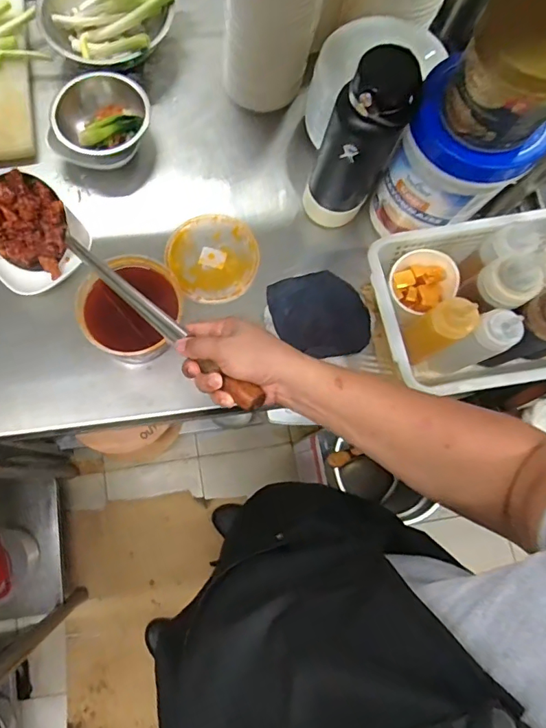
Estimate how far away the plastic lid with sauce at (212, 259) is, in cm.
73.4
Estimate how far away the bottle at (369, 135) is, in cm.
62.8
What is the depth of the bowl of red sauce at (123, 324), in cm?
68.6
